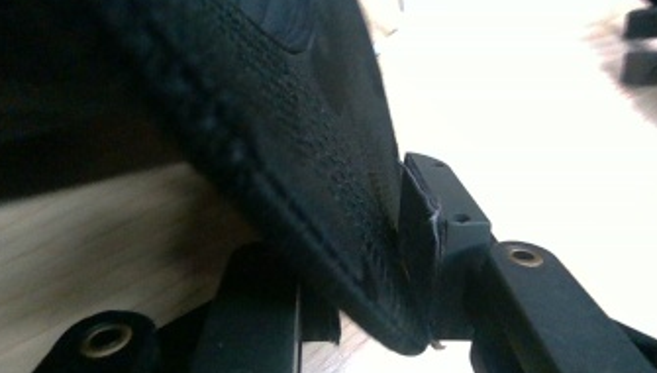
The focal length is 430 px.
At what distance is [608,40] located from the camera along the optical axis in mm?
336

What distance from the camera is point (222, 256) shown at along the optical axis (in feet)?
0.400

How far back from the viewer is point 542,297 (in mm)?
64

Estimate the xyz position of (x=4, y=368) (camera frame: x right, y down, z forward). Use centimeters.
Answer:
(-6.9, 3.9, 9.1)

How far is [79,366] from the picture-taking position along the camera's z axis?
0.053m

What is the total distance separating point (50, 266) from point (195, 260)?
34 mm

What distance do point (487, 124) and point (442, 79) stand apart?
0.104 ft

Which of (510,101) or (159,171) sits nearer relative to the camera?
(159,171)

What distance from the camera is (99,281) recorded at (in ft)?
0.351

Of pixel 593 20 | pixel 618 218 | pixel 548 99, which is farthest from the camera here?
pixel 593 20

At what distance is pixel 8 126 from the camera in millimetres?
116

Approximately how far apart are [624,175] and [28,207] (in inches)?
10.76

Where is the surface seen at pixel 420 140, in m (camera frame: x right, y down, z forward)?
(0.039, -0.020, 0.182)

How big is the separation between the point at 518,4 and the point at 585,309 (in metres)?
0.296

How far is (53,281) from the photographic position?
0.103 meters

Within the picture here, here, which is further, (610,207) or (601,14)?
(601,14)

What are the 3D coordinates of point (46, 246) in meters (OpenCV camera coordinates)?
(-0.071, 0.015, 0.106)

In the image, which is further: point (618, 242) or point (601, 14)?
point (601, 14)

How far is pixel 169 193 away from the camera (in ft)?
0.413

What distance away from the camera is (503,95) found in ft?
0.746

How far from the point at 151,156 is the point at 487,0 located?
0.248 metres

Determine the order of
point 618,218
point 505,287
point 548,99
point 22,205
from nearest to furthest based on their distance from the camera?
point 505,287 → point 22,205 → point 618,218 → point 548,99
